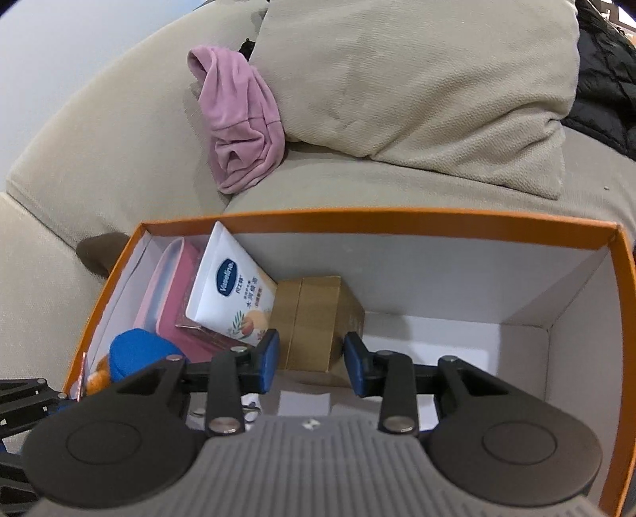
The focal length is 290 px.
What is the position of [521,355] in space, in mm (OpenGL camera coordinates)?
(138, -58, -157)

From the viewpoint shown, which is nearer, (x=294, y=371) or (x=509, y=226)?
(x=509, y=226)

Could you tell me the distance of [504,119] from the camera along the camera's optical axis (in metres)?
0.203

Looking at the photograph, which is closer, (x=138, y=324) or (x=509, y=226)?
(x=509, y=226)

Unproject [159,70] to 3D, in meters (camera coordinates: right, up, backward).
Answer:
(-0.236, 0.303, -0.337)

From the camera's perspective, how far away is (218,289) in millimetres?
153

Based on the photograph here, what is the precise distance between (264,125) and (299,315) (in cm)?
26.4

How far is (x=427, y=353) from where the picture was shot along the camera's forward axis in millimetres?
187

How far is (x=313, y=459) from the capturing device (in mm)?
48

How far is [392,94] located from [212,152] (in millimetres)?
260

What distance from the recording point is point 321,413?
0.192m

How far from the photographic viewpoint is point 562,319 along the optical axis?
13.7 cm

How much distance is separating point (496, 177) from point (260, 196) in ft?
0.868

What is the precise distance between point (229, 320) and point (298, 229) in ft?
0.204

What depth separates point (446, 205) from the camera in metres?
0.241

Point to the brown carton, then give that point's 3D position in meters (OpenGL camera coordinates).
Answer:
(318, 318), at (0.003, -0.028, -0.167)

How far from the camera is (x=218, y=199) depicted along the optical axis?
1.360 feet

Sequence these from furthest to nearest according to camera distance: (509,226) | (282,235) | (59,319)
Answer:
1. (59,319)
2. (282,235)
3. (509,226)
